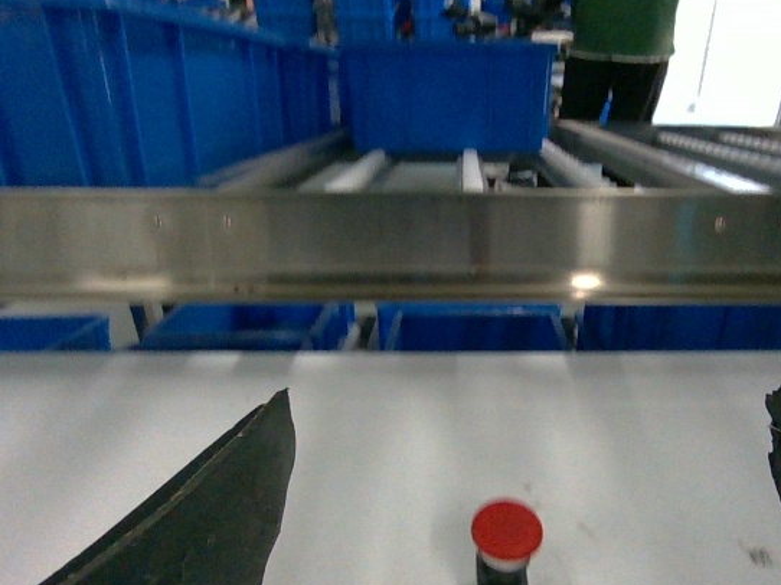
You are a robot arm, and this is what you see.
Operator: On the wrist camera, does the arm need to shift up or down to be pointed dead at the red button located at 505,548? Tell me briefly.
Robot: Go down.
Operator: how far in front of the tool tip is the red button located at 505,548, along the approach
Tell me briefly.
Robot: 11 centimeters along the approach axis.
